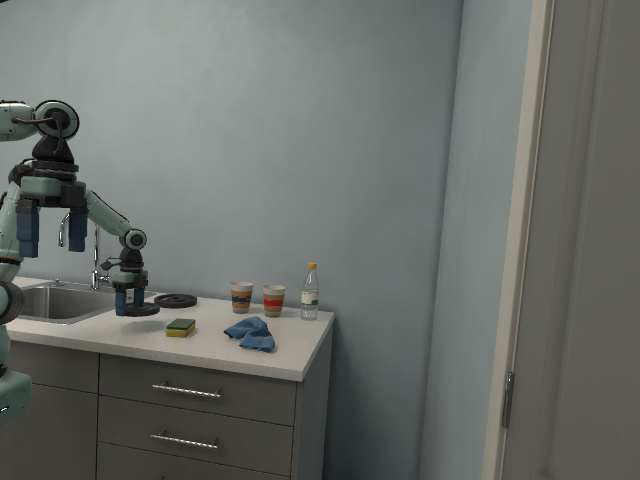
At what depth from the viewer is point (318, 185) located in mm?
1627

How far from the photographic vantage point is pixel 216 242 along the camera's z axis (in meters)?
1.718

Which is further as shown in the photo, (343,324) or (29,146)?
(29,146)

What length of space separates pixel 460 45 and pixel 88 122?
5.285 ft

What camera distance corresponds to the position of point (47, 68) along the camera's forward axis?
1.801m

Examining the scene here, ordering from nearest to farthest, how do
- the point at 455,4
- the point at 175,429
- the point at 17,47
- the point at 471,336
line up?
the point at 471,336, the point at 175,429, the point at 455,4, the point at 17,47

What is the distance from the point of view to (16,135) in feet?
2.140

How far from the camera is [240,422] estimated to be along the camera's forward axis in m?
1.112

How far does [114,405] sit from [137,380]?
4.45 inches

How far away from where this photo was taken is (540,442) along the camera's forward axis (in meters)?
0.518

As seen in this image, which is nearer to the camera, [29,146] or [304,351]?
[304,351]

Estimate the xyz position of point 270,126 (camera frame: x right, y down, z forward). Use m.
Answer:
(-0.206, -0.472, 1.645)

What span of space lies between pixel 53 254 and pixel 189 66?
1080mm

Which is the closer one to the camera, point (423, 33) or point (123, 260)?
point (123, 260)

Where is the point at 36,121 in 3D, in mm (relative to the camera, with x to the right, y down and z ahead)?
(-465, -194, 648)

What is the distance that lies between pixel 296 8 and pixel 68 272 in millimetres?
1554

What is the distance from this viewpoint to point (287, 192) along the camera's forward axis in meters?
1.650

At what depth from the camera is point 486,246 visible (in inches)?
33.66

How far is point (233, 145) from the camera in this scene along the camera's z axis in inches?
66.01

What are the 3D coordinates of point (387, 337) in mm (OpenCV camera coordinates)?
(276, 399, 1619)

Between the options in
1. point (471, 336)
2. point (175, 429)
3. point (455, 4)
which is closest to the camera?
point (471, 336)

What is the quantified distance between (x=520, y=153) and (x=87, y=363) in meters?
1.262

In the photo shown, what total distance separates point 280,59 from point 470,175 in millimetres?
963
